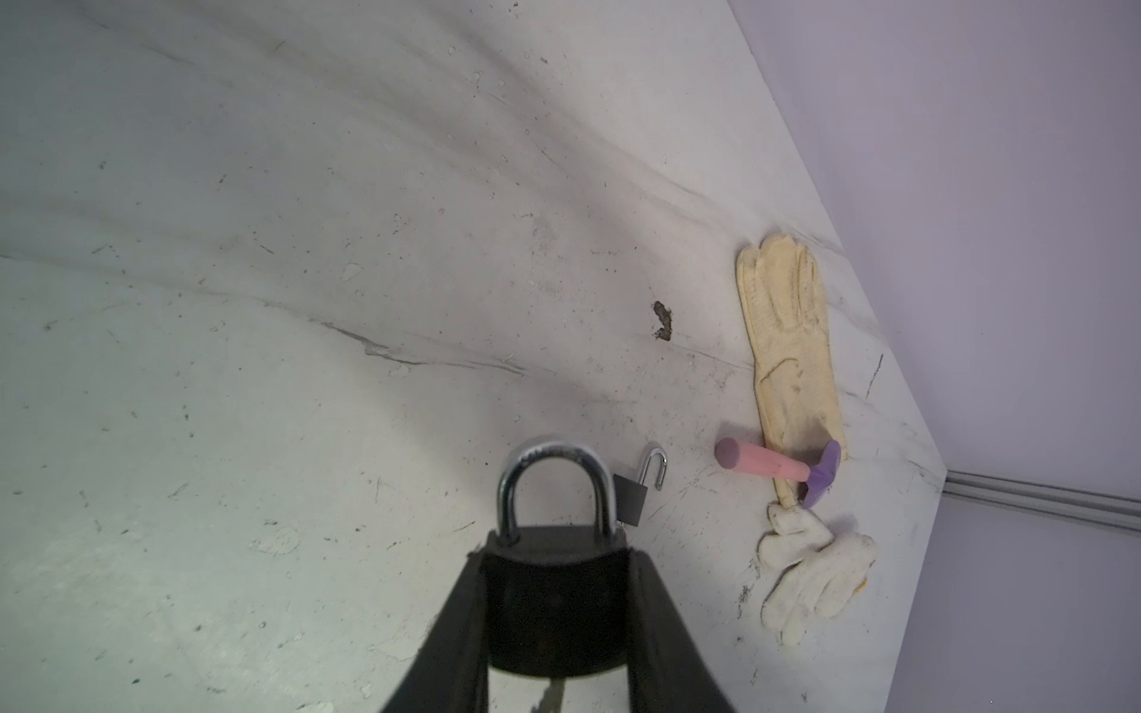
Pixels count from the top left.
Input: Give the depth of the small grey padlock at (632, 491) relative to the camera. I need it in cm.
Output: 29.3 cm
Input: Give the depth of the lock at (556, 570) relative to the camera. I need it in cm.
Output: 8.2 cm
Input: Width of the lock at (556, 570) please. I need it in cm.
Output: 3.1 cm
